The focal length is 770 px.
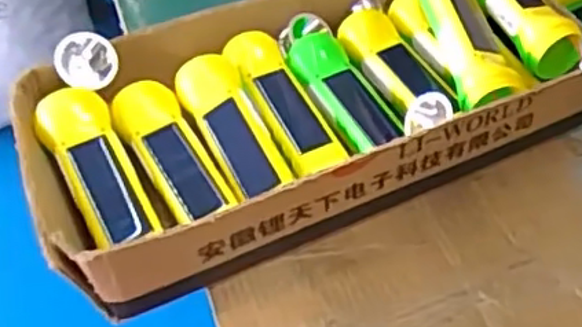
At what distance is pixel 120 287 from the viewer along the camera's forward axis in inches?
20.38

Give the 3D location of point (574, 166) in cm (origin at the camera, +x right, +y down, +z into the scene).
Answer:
(23.0, 0.4, 60.2)

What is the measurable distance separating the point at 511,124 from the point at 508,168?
0.050 m

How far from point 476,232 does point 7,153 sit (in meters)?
1.305

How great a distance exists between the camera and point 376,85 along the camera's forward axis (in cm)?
63.7

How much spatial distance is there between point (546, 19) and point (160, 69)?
318mm

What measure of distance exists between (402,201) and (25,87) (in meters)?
0.298

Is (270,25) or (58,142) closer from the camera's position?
(58,142)

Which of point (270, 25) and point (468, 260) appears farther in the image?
point (270, 25)

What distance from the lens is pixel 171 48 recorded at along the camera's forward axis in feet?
2.127

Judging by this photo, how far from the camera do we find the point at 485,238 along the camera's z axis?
1.855ft

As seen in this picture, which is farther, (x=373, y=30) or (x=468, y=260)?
(x=373, y=30)

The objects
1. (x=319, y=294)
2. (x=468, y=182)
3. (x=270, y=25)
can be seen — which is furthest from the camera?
(x=270, y=25)

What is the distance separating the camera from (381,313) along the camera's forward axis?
532 mm

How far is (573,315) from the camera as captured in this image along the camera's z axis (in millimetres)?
509

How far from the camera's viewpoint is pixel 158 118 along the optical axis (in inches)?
23.86

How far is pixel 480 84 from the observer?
56.1 centimetres

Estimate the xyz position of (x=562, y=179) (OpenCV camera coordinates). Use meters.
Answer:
(0.217, 0.014, 0.595)

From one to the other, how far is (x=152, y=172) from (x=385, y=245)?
0.586ft

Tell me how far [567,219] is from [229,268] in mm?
251

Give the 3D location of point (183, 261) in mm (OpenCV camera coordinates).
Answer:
(-67, 62, 519)

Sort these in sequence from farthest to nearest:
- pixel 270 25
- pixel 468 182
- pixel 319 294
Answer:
pixel 270 25
pixel 468 182
pixel 319 294

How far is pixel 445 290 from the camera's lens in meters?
0.539
